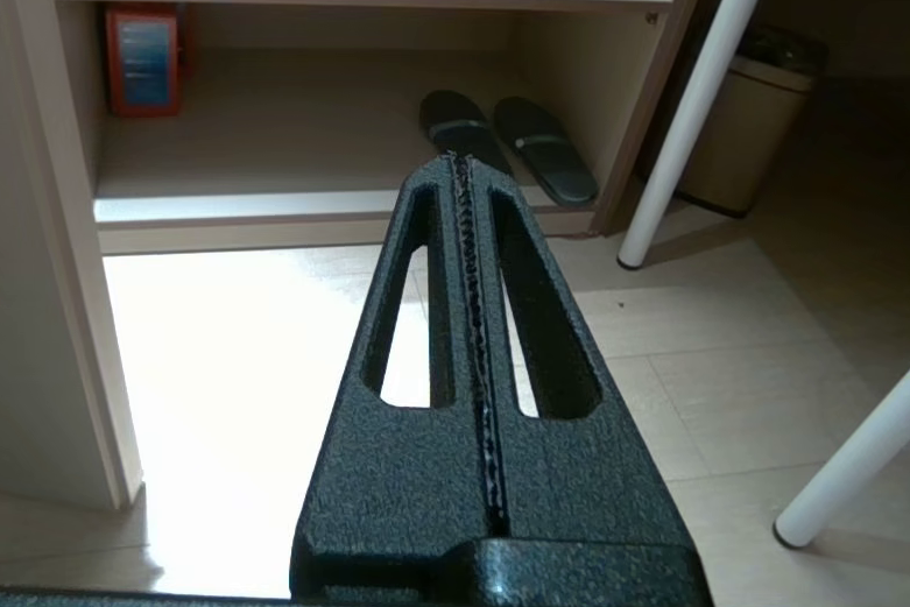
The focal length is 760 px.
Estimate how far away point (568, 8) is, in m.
0.97
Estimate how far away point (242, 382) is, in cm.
97.0
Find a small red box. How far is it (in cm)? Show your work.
Pixel: (143, 61)
Edges: (106, 60), (178, 60)
Size in the image = 178 - 106 = 72 px
Actual size ≈ 11.0 cm
Depth = focal length · actual size / size in the image = 760 · 11.0 / 72 = 116.1 cm
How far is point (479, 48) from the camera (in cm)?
150.6
